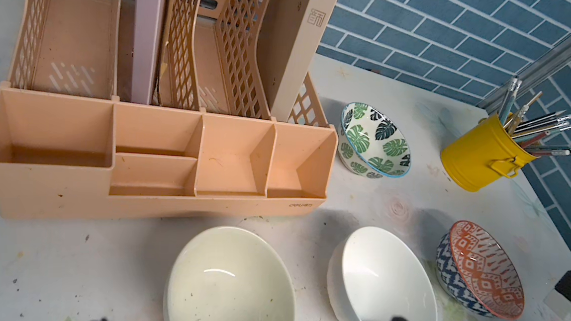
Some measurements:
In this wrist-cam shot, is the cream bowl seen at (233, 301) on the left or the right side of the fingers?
left
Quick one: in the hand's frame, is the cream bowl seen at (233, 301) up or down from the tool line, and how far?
down by 200 mm
